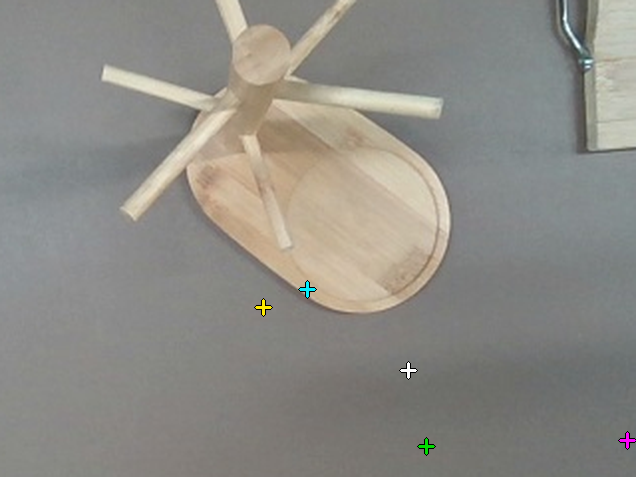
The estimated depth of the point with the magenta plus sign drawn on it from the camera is 65 cm.
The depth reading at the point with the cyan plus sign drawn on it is 61 cm.
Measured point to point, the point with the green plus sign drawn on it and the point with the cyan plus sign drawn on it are 16 cm apart.
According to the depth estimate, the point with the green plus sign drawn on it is 63 cm from the camera.
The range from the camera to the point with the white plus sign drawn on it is 63 cm.
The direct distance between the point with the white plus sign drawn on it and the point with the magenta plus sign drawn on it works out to 19 cm.
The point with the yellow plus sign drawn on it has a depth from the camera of 61 cm.
